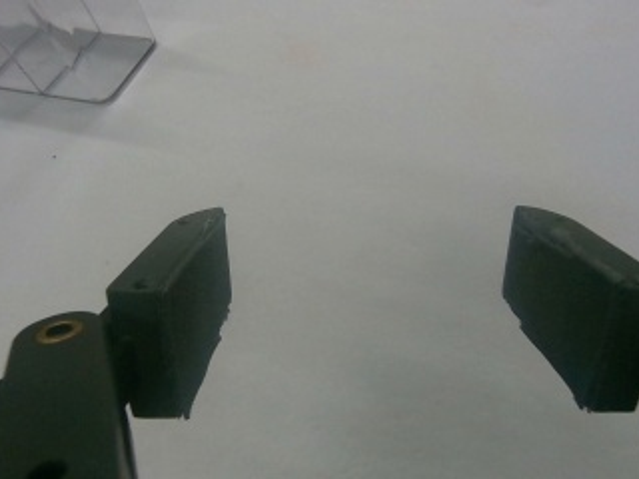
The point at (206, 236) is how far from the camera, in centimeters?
Around 8.9 cm
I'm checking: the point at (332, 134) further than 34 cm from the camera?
Nope
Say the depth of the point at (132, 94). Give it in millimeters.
Around 242 mm
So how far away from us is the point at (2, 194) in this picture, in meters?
Around 0.212 m
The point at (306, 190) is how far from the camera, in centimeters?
Around 19.2 cm
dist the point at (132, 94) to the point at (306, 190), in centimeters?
Around 12.3 cm
